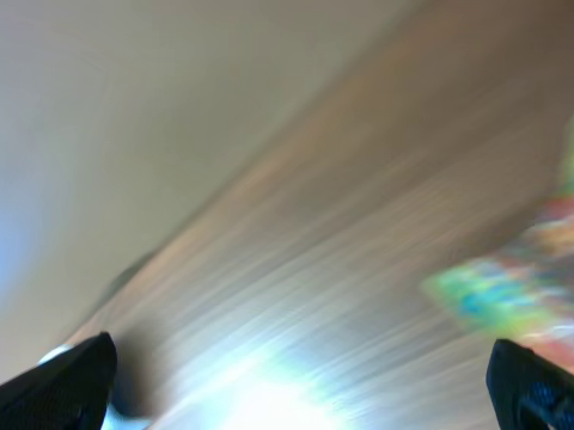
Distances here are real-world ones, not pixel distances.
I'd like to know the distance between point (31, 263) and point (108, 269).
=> Approximately 79 millimeters.
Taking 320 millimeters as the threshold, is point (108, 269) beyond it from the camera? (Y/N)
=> Y
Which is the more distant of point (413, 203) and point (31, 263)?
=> Point (31, 263), it's more distant.
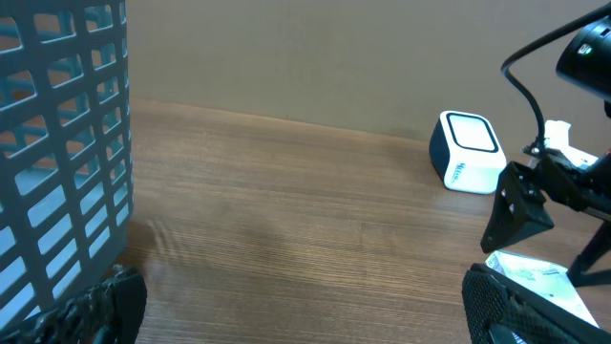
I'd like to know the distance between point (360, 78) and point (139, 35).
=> Approximately 411 millimeters.
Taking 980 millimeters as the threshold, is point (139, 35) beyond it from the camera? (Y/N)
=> N
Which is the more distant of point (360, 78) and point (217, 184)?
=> Point (360, 78), it's more distant.
